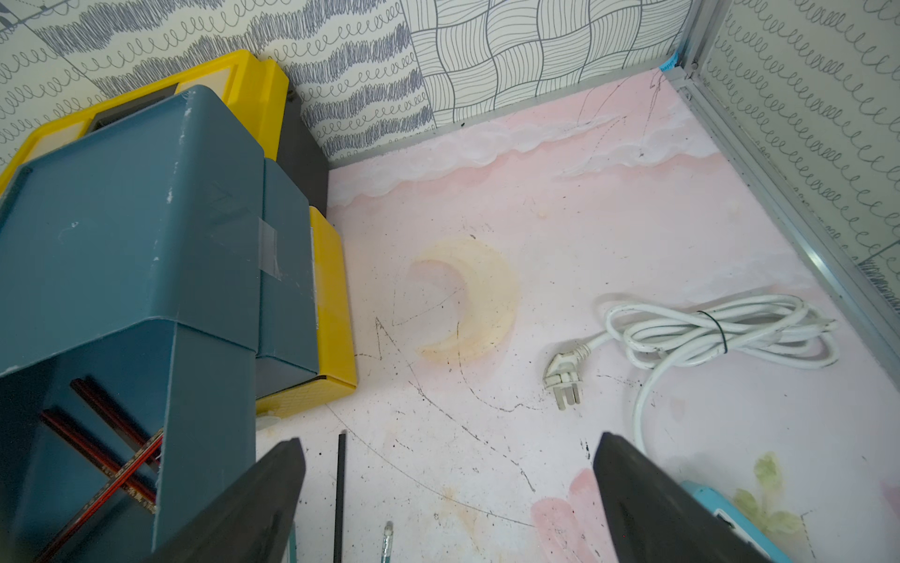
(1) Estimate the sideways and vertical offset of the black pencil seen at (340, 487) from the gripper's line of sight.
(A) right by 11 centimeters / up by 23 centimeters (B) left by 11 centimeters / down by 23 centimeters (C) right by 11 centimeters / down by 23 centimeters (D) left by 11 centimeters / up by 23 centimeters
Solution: (B)
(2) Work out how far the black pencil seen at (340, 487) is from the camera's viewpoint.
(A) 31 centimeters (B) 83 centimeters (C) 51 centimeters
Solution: (A)
